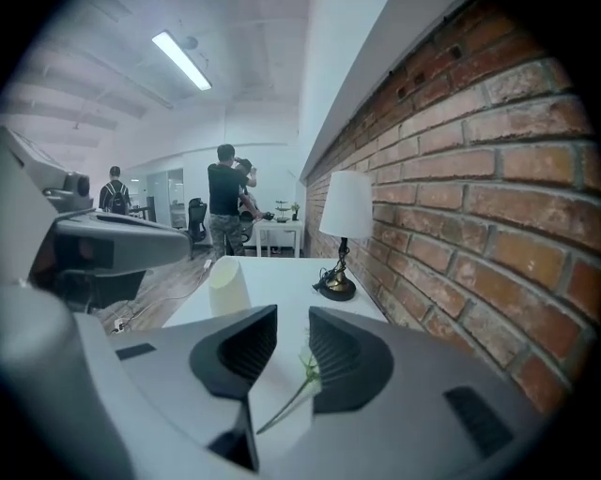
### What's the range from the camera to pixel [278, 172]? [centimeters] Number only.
245.8

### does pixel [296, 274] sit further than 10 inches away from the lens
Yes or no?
Yes

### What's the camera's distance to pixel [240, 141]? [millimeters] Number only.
2243

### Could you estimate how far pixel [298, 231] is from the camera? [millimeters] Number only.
1739

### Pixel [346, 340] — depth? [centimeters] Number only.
6.7

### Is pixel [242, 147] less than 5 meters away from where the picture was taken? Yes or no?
Yes

